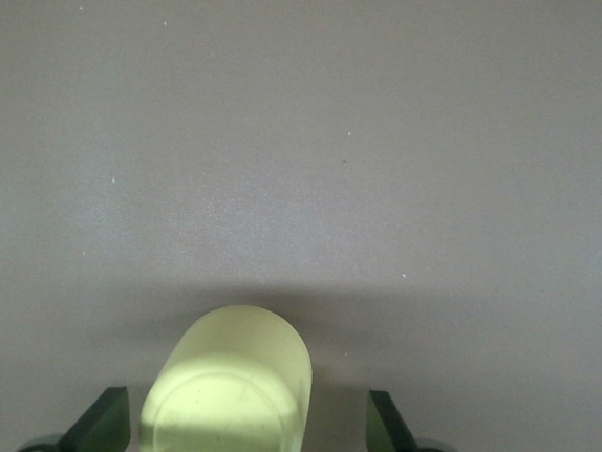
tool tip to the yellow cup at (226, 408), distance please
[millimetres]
~30 millimetres

